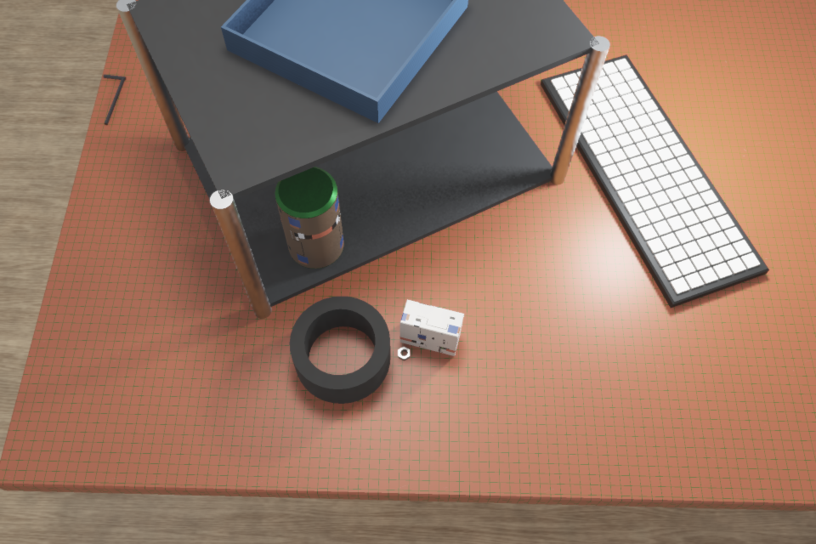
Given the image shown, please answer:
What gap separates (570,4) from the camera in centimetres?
113.1

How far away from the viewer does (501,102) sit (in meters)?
1.03

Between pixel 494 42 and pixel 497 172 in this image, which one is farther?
pixel 497 172

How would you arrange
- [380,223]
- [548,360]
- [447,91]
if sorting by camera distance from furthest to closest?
[380,223], [548,360], [447,91]

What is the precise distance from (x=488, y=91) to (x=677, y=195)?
33.8 cm

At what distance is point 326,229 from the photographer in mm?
846

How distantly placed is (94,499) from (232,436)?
811 mm

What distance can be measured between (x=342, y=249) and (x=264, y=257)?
0.306ft

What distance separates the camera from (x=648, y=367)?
874 mm

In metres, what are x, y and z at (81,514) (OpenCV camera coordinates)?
(-0.618, 0.459, 1.469)

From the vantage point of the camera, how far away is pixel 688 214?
3.109 feet

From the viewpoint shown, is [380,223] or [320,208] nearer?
[320,208]

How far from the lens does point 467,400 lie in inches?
33.60

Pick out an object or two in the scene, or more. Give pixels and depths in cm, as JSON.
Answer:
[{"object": "keyboard", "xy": [657, 186], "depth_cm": 96.6}, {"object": "hex key", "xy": [116, 95], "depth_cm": 103.8}]

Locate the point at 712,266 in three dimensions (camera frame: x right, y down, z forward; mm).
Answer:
(360, -7, 918)

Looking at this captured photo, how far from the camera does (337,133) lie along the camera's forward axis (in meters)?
0.72

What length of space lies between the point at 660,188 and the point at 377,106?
1.409 feet

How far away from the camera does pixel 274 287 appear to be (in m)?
0.91
